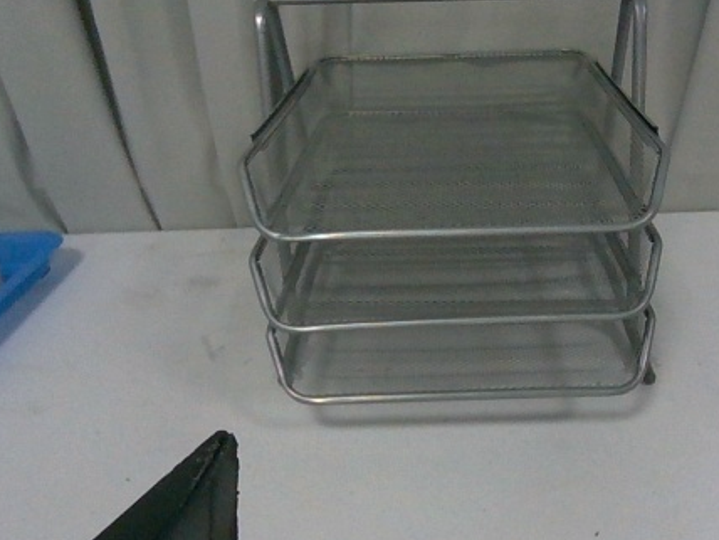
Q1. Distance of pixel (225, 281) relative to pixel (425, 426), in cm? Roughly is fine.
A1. Looks like 29 cm.

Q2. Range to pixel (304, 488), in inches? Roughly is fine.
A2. Somewhere near 17 in.

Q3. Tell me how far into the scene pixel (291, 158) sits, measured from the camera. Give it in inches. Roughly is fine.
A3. The depth is 21 in.

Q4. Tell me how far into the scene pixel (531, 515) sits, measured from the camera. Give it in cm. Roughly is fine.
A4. I'd say 40 cm.

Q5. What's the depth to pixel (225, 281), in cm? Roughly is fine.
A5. 69 cm, roughly.

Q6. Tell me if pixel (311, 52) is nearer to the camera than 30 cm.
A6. No.

